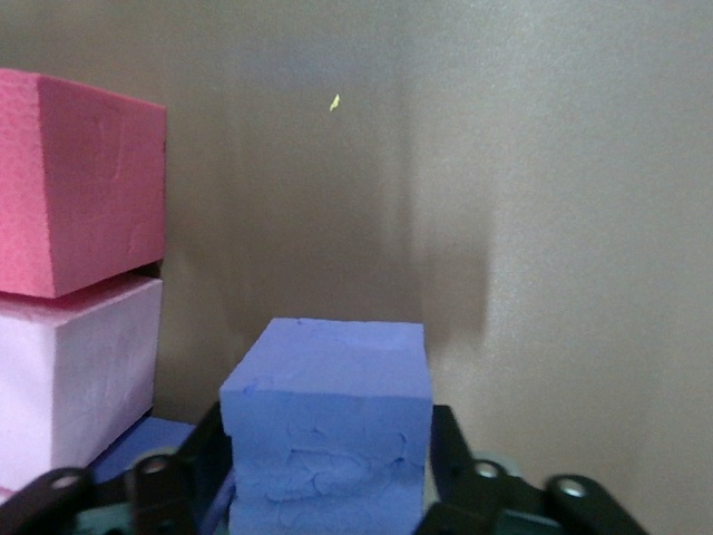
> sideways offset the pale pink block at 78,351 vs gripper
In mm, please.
79 mm to the left
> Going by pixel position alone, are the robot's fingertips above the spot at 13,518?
yes
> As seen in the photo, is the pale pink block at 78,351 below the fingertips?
no
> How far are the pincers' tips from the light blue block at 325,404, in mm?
approximately 50 mm
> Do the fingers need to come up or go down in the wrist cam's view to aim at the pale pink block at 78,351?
up
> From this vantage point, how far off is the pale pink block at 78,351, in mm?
approximately 135 mm
